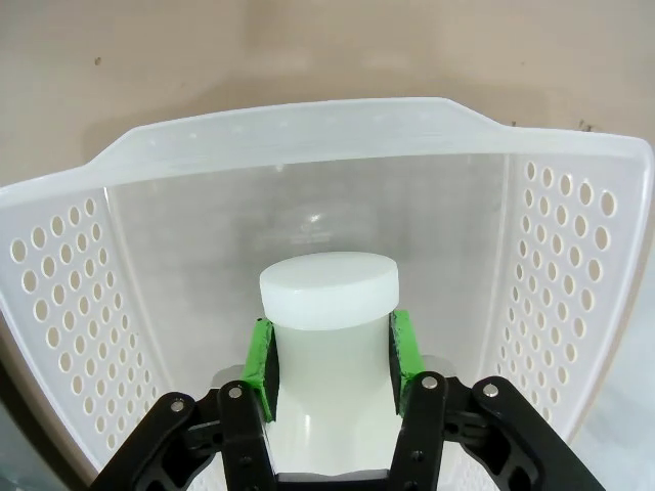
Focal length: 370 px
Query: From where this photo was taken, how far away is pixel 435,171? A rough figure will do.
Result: Approx. 15cm
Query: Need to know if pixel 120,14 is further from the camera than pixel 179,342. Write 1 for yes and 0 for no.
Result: 0
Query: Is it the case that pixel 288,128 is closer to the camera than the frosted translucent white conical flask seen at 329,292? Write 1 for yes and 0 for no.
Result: 1
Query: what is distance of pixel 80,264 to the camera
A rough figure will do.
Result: Approx. 13cm
